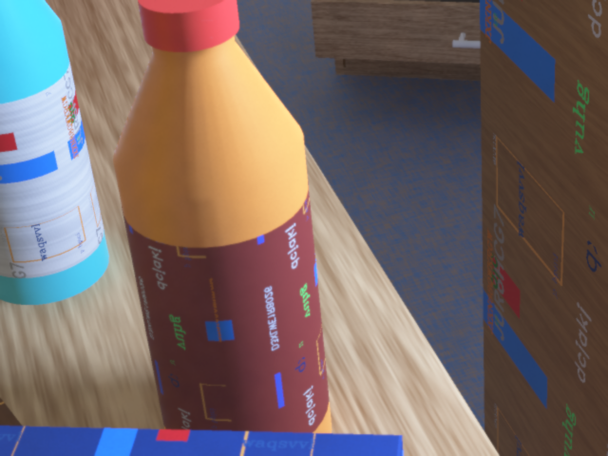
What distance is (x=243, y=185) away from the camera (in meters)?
0.414

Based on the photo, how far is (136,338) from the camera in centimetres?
56.4

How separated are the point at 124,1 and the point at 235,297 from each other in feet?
1.513

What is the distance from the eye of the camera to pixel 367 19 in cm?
201.1

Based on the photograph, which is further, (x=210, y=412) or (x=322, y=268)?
(x=322, y=268)

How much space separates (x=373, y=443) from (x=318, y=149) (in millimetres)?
1718

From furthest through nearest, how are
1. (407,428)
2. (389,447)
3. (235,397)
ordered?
1. (407,428)
2. (235,397)
3. (389,447)

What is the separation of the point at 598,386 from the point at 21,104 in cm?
55.0

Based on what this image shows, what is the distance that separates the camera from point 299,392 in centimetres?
46.9

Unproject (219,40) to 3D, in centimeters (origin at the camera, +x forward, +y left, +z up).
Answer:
(40.4, 2.6, 5.7)

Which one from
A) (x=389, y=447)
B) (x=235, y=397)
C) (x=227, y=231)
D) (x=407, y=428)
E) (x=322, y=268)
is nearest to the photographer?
(x=389, y=447)

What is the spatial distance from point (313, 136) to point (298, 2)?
0.515 metres

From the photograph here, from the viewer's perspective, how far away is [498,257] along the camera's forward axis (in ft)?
3.581

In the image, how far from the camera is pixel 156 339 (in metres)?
0.459

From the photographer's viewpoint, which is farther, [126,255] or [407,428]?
[126,255]

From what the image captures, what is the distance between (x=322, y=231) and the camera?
61.9 cm

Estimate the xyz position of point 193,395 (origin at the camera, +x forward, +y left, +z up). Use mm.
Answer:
(462, 38, -58)

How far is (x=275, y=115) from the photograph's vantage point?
425mm

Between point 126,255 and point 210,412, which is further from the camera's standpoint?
point 126,255

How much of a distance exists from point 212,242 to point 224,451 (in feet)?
0.229

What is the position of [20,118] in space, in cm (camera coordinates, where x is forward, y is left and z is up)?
(53.9, 11.5, 4.5)

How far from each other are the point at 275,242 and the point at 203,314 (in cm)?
3.5

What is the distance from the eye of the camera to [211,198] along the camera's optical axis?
1.354ft
